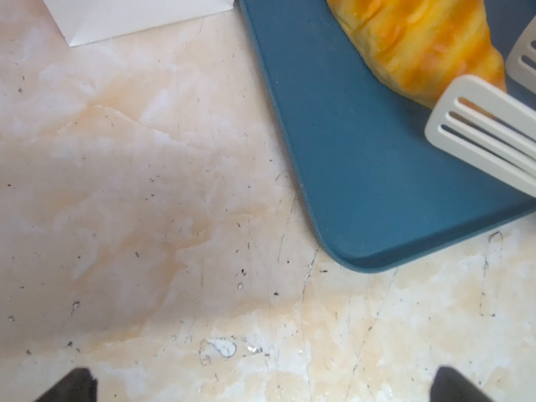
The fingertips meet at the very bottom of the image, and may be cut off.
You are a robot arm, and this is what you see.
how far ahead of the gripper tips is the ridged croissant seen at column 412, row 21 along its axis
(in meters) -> 0.172 meters
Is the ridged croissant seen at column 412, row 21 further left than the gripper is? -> no
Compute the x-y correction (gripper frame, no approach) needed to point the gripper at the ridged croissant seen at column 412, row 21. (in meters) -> 0.095 meters right; 0.079 meters up
